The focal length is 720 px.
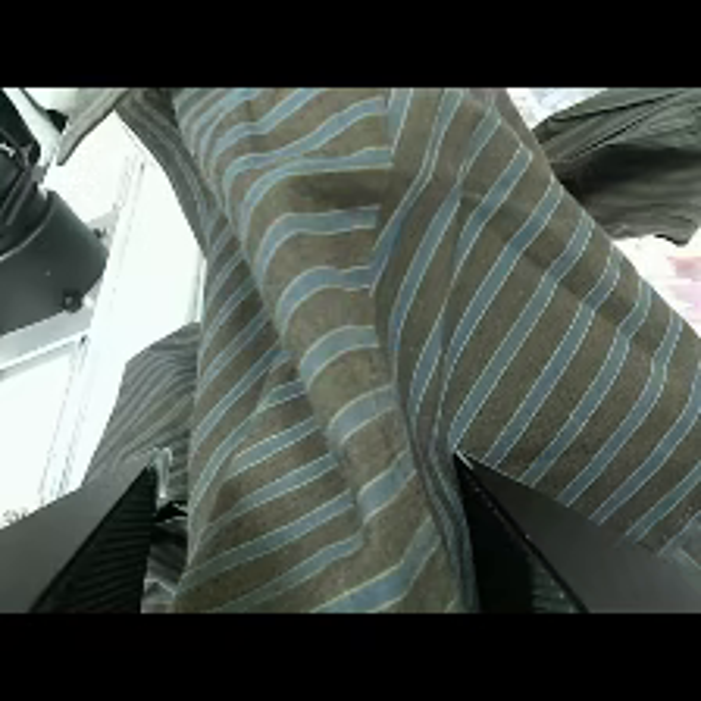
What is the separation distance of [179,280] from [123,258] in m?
0.09

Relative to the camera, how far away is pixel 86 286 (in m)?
0.66

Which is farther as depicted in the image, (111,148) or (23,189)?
(111,148)

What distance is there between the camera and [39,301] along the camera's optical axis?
64.7 cm

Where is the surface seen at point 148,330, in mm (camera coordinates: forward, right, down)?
(612, -133, -51)

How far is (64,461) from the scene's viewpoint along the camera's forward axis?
21.07 inches

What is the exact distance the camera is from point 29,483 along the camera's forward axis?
0.54m

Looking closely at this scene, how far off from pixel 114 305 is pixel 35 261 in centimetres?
7.5

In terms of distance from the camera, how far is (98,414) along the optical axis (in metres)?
0.56

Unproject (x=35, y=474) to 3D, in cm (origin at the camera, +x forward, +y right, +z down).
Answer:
(54.3, -20.3, 6.4)

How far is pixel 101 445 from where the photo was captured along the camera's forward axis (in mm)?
453

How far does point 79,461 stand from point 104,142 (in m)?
0.54

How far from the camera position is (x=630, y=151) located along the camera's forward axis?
1.509 feet

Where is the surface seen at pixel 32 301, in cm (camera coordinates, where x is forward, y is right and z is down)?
(64.6, -24.4, -7.9)

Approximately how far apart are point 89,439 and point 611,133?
42.0 centimetres

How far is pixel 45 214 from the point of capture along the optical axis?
626mm

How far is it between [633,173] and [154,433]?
1.129 ft

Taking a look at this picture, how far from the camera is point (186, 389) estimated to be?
1.413 ft

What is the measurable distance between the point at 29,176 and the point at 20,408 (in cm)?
20.1

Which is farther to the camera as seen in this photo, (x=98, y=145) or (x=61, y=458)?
(x=98, y=145)
